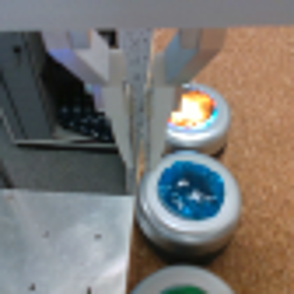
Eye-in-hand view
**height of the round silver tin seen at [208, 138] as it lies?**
41 mm

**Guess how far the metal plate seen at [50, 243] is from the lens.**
709 mm

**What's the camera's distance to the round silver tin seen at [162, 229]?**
221 mm

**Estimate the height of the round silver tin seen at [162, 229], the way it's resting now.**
43 mm

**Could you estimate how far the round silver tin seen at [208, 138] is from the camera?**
267 mm

